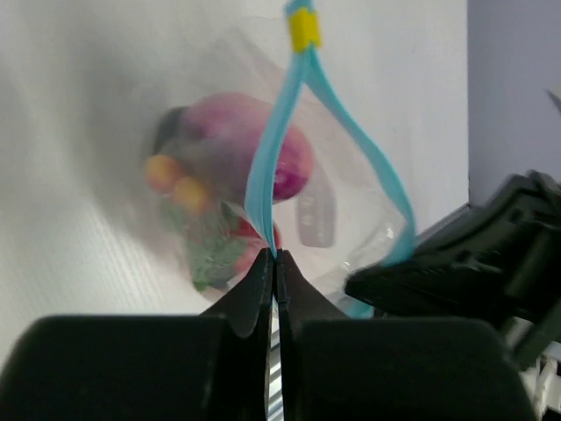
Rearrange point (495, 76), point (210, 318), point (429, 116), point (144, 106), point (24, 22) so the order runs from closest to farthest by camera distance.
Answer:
point (210, 318) < point (24, 22) < point (144, 106) < point (429, 116) < point (495, 76)

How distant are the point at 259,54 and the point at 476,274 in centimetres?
28.1

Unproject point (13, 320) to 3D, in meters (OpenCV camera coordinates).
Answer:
(-0.194, 0.077, 0.245)

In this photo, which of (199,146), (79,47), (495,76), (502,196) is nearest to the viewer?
(502,196)

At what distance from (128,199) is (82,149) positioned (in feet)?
0.167

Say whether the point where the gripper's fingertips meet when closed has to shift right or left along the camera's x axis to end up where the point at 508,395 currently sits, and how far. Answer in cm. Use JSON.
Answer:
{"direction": "right", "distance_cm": 2.1}

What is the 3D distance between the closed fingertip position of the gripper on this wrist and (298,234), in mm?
258

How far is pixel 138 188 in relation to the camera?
28.7 centimetres

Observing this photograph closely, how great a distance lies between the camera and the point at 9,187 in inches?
9.16

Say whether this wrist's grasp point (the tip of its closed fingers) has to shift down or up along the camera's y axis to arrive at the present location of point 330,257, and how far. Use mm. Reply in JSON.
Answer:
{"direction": "down", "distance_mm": 38}

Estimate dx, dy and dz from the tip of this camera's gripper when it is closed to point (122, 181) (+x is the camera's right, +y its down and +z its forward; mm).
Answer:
(-129, -45, 129)

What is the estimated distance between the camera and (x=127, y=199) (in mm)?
282

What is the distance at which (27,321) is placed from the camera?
0.820 feet

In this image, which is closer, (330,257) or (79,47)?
(79,47)

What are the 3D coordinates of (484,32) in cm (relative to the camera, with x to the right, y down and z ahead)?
(38.0, -34.1, 63.5)

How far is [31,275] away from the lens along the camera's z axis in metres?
0.248

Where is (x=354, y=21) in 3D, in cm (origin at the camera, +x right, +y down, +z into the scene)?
(9.0, -23.8, 42.0)

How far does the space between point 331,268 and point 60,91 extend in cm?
34.6

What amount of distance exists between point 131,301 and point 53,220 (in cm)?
9.2

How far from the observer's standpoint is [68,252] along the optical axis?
0.855 ft

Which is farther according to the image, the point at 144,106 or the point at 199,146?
the point at 199,146

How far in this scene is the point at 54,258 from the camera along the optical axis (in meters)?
0.255

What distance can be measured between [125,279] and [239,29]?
0.253 meters

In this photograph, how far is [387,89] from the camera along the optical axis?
47.8 centimetres

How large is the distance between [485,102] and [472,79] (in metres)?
0.071

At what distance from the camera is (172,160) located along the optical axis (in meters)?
0.293

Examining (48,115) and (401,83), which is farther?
(401,83)
